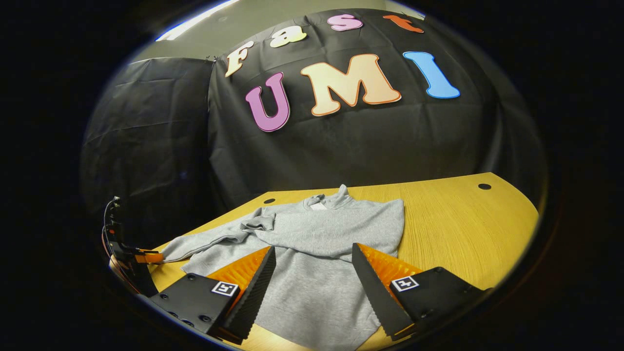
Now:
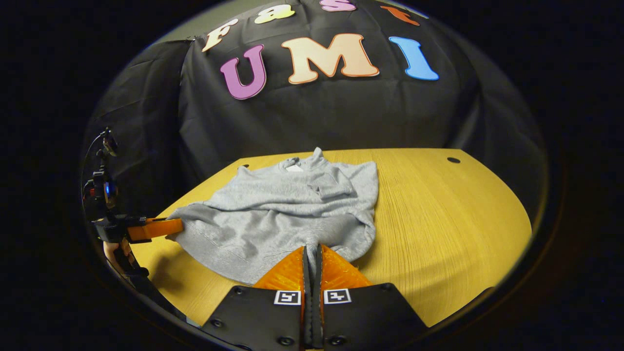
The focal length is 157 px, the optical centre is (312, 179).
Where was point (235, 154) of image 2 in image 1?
[264, 187]
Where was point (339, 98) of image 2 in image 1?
[364, 129]
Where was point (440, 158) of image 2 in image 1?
[470, 186]
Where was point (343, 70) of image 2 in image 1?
[365, 98]
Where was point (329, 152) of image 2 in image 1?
[356, 189]
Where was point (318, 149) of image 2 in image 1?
[343, 186]
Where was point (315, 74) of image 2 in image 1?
[337, 104]
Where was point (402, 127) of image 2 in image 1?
[431, 156]
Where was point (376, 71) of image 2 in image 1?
[398, 95]
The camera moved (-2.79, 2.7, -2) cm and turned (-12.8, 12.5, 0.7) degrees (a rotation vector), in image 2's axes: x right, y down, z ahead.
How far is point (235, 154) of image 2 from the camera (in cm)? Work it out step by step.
In image 1: (264, 187)
Lens distortion: too large to triangulate
Depth ≈ 76.7 cm
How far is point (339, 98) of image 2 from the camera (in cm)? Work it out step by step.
In image 1: (364, 129)
Lens distortion: too large to triangulate
Depth ≈ 53.2 cm
